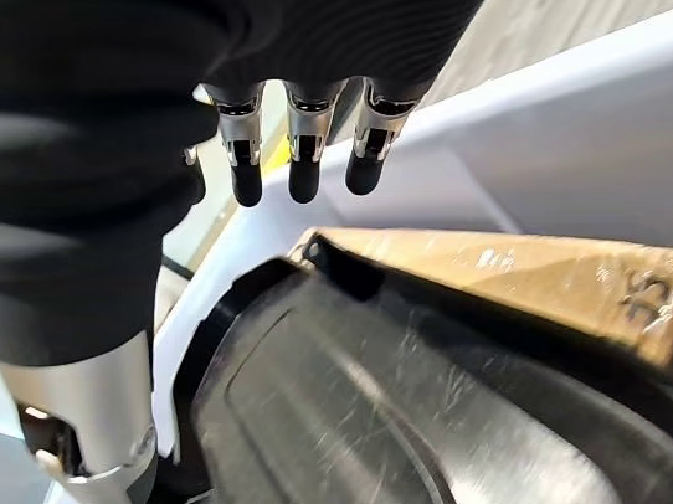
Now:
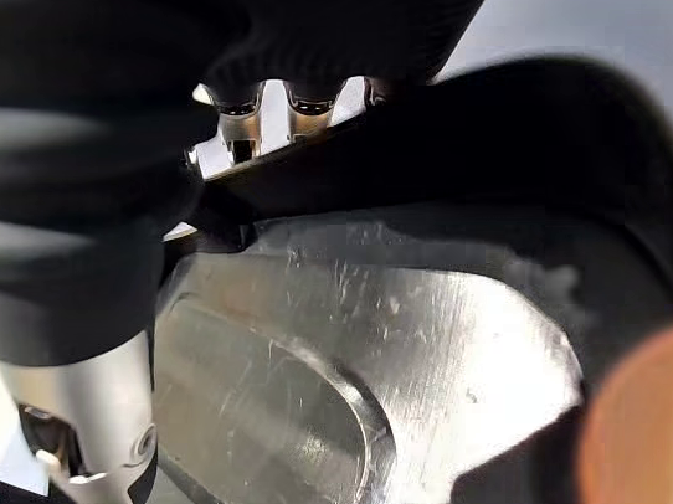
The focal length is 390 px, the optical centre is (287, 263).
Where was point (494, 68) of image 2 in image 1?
moved
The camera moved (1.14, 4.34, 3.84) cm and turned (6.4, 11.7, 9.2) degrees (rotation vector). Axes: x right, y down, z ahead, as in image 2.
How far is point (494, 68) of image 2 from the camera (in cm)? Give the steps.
Match in image 1: it moved, so can't triangulate
Depth by eye ~ 7.5 cm
